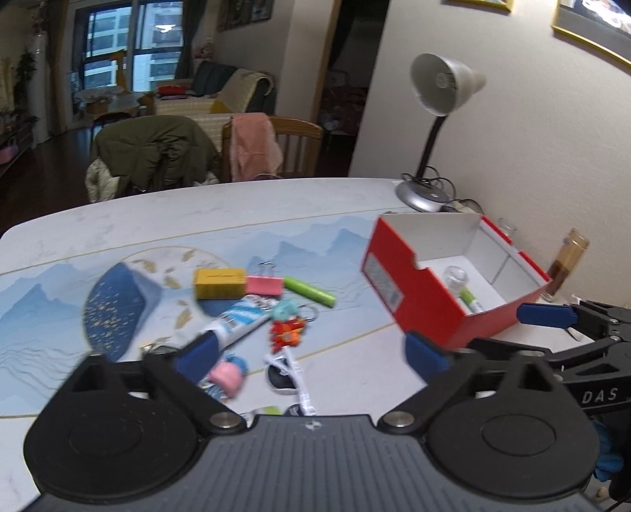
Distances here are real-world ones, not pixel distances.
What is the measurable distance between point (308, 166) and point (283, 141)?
168mm

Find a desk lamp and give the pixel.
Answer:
[438,130]

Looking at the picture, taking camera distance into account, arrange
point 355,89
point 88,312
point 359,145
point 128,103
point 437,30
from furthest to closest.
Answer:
point 355,89, point 128,103, point 359,145, point 437,30, point 88,312

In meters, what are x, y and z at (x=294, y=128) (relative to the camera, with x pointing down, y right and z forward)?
(-0.600, -0.079, 1.220)

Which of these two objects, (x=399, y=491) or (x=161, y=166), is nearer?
(x=399, y=491)

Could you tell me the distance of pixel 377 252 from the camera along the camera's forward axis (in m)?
0.458

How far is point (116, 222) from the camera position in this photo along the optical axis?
1.630ft

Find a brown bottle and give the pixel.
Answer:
[568,262]

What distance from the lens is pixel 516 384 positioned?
66mm

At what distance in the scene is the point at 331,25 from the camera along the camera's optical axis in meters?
1.698

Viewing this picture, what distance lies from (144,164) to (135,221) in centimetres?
77.5

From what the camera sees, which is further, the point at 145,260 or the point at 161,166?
the point at 161,166

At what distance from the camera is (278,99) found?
1.982 metres

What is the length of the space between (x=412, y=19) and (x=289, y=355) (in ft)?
4.170

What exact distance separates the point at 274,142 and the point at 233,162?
0.203 metres

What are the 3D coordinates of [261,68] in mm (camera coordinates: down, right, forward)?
(-1664, -432, 2112)

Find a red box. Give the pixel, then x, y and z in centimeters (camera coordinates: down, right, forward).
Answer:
(410,292), at (4.0, 13.7, 39.3)

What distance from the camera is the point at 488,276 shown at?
0.551 m

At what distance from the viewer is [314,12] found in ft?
5.190

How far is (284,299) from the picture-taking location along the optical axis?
0.429 meters
